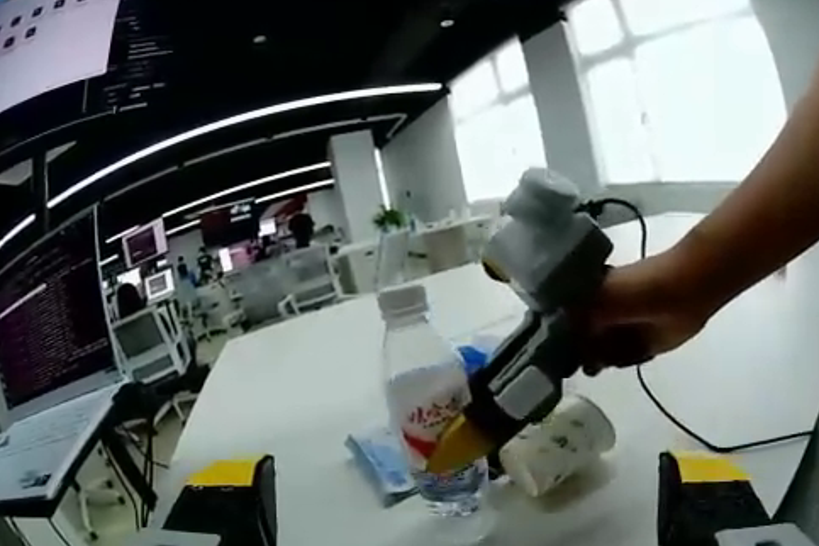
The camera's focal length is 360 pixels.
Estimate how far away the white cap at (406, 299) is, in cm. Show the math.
True size ≈ 3.0 cm
Edges: (378, 305), (426, 296)
Size in the image = √((426 - 378)² + (305 - 296)²) = 49 px
Distance = focal length · true size / size in the image = 360 · 3.0 / 49 = 22.0 cm
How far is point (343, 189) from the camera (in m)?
5.468
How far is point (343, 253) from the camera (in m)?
3.133
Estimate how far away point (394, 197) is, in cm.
671.9
